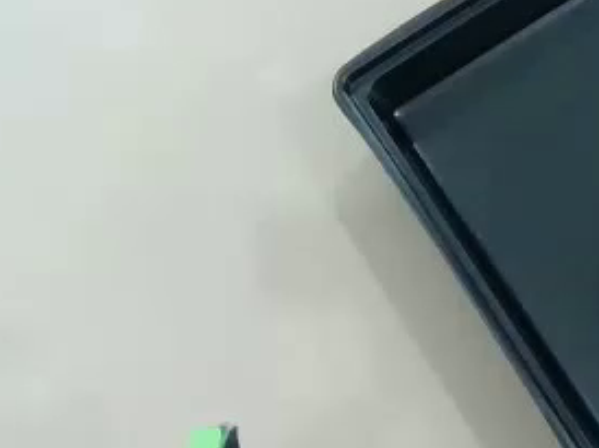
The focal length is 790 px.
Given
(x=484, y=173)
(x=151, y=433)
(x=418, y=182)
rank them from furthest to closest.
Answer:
1. (x=151, y=433)
2. (x=484, y=173)
3. (x=418, y=182)

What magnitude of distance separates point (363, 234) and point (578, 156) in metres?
0.08

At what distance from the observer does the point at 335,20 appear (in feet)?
0.94

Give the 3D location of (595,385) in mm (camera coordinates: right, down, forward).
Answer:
(94, 53, 239)

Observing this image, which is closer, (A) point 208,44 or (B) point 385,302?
(B) point 385,302

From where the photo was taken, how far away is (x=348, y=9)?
0.29 m

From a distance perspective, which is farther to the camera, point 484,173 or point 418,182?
point 484,173

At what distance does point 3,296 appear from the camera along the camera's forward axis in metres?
0.32

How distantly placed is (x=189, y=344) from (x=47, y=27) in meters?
0.15

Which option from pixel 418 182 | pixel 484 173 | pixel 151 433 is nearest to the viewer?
pixel 418 182

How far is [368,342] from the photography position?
10.49 inches

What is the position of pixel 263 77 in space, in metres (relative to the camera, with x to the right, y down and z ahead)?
(-0.014, -0.055, 0.293)

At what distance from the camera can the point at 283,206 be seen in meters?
0.28

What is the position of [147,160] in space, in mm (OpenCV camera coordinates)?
(-59, -24, 302)

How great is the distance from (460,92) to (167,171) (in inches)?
4.49

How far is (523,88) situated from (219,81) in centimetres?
11.4

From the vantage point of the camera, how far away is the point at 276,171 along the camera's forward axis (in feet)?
0.94

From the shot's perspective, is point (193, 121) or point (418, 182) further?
point (193, 121)

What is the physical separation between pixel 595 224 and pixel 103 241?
18.3 centimetres

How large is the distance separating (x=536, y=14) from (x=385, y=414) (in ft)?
0.48

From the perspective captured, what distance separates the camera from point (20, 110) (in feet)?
1.07

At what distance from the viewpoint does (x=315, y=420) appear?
26.8 cm

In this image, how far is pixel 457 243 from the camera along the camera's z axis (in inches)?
9.11
